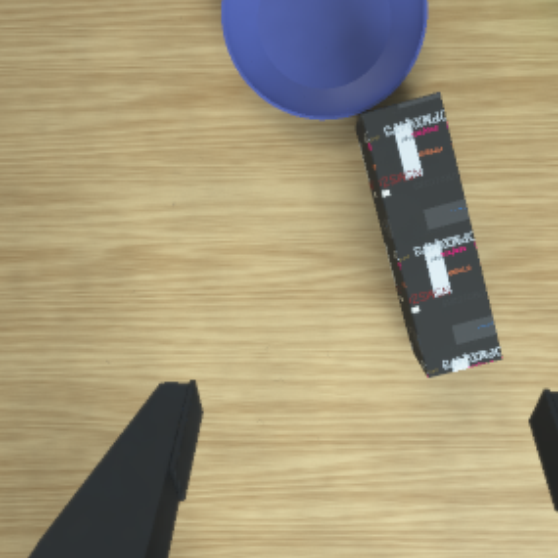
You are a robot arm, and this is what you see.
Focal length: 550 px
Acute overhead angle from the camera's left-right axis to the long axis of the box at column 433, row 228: 74°
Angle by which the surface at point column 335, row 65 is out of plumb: 90°
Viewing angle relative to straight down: 10°
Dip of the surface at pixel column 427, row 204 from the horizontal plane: 0°
